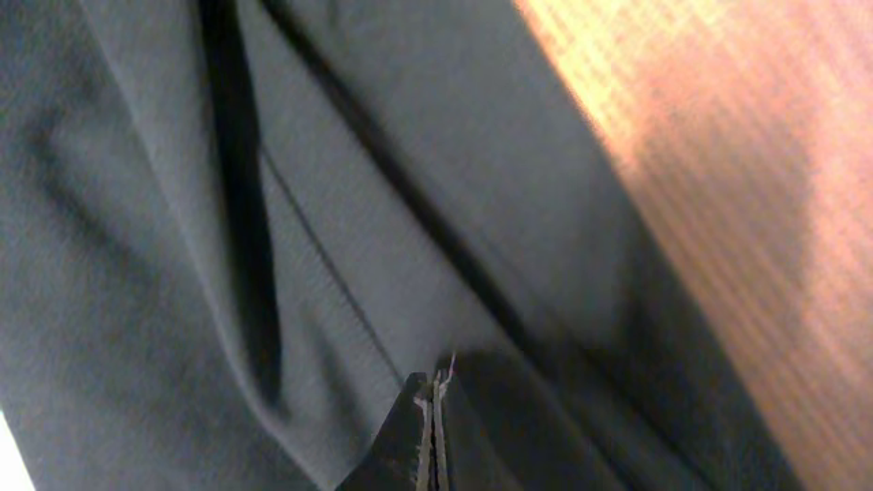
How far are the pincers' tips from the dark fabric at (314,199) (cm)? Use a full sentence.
The dark fabric is located 6.2 cm from the end effector's fingertips.
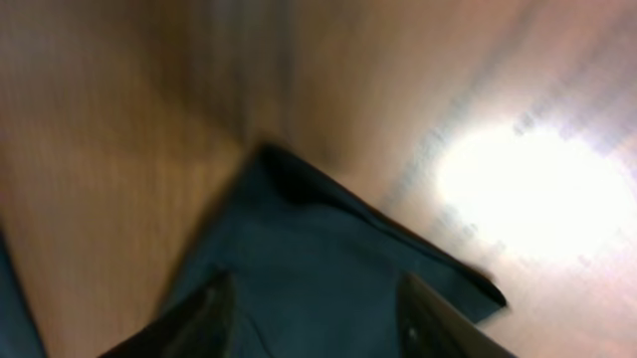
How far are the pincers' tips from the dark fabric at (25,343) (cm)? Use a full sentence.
The dark fabric at (25,343) is located 25.3 cm from the end effector's fingertips.
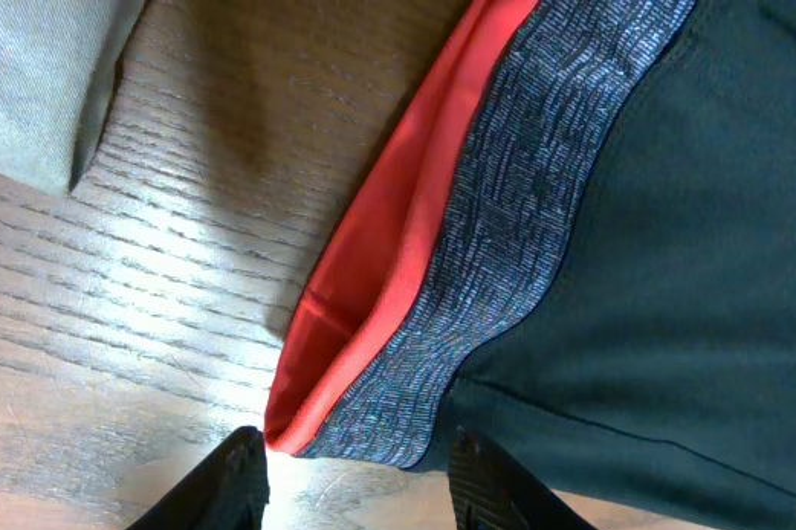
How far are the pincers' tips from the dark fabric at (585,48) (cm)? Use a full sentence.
The dark fabric at (585,48) is located 10.9 cm from the end effector's fingertips.
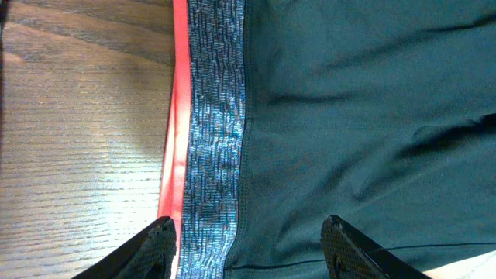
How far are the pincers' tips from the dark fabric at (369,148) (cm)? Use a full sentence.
The dark fabric at (369,148) is located 16.3 cm from the end effector's fingertips.
